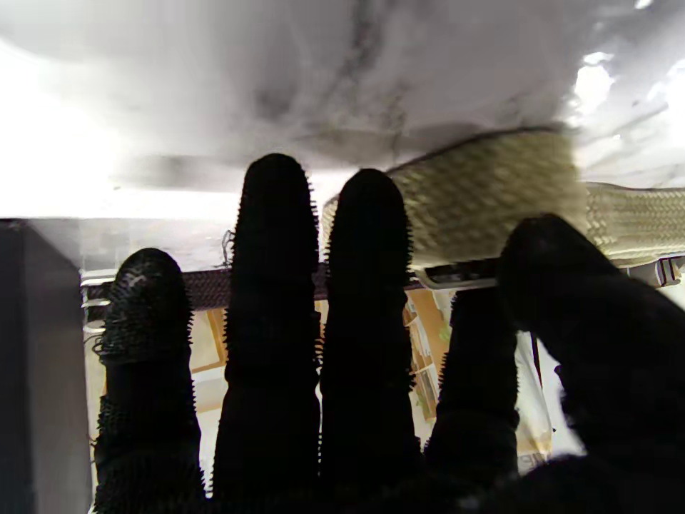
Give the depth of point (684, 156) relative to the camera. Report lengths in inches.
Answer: 5.9 inches
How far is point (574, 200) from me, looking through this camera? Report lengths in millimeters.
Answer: 103 millimeters
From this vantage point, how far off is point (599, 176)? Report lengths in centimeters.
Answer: 17.0 centimeters
